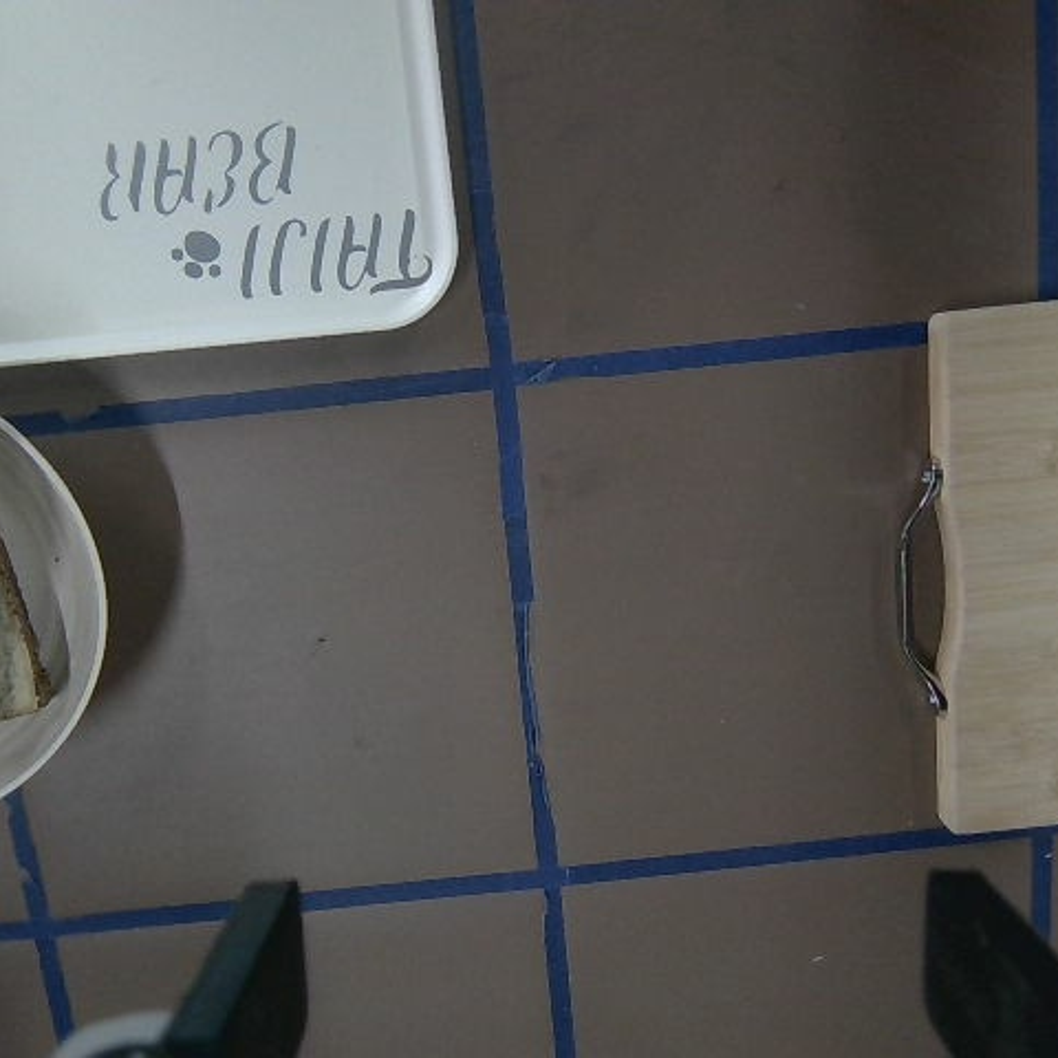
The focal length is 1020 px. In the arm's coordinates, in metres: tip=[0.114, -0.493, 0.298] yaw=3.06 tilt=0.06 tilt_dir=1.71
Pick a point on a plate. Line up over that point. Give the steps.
Plate: pixel (69, 642)
Where the gripper would land: (552, 562)
Offset right in the image ≈ -0.215 m
Offset up in the image ≈ -0.032 m
Image right, in the arm's axes = (cos(yaw), sin(yaw)) = (cos(3.06), sin(3.06)) = (-0.997, 0.082)
Image up, in the arm's axes = (-sin(yaw), cos(yaw)) = (-0.082, -0.997)
Move = offset right · image right + offset up · image up = -0.215 · (-0.997, 0.082) + (-0.032) · (-0.082, -0.997) = (0.217, 0.014) m
Target = tip + move = (0.114, -0.493) + (0.217, 0.014) = (0.331, -0.479) m
Distance to move = √(0.217² + 0.014²) = 0.217 m
Already lined up (within 0.02 m)? 0.217 ≥ 0.02, so no
